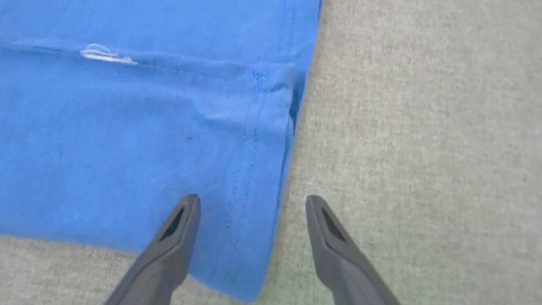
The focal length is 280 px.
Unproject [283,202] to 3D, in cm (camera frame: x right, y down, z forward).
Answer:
(0.6, 2.3, 12.9)

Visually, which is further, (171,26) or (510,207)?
(171,26)

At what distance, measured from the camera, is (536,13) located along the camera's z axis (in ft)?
0.608

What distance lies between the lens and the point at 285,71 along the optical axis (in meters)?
0.153

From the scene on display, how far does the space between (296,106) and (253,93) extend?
23 mm

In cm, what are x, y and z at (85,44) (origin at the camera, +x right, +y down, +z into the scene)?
(-10.5, -6.1, 15.9)

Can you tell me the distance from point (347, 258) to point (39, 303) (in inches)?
5.08

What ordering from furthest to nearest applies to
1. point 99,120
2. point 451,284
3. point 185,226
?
point 99,120, point 451,284, point 185,226

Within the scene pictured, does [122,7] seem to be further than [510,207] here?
Yes

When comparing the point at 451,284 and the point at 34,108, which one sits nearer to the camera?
the point at 451,284

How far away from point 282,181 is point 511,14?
0.592 ft

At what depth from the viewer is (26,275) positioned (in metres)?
0.109

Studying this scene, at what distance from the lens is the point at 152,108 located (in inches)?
5.67

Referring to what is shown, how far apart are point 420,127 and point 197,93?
114mm

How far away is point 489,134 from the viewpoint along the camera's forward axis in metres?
0.145

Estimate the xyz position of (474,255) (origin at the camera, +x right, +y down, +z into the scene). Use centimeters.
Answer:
(9.0, 4.5, 12.1)

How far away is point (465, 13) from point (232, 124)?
160mm

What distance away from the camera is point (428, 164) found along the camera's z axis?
137 mm

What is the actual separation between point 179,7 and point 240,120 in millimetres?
88

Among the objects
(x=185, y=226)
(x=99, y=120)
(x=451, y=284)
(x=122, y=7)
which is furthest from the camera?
(x=122, y=7)

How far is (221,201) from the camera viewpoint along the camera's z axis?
5.01 inches

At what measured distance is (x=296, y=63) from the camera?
159mm

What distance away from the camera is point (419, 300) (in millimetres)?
113
